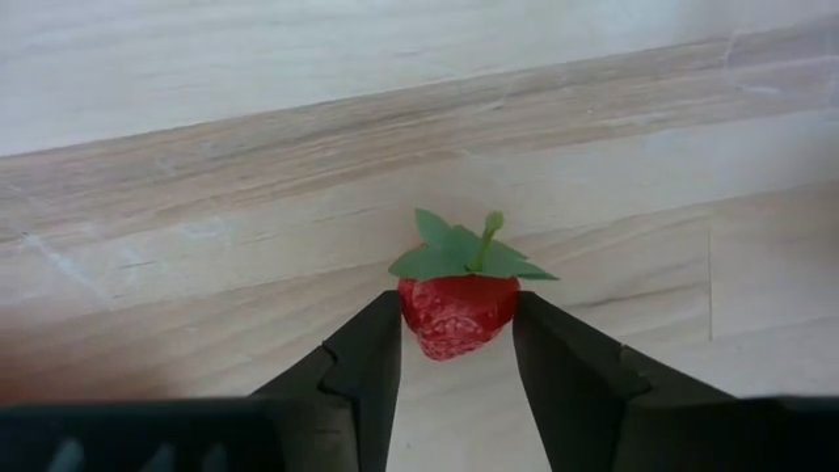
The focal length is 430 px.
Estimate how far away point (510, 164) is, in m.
0.122
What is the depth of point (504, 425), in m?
0.141
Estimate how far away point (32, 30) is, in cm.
10.5
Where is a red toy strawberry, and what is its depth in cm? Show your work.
Position in the image: (459, 274)
Endpoints: (417, 227), (501, 328)
Size in pixels = √((501 − 417)² + (328 − 227)²) = 131 px
Actual size ≈ 3.5 cm
Depth = focal length × actual size / size in pixels = 430 × 3.5 / 131 = 11.5 cm
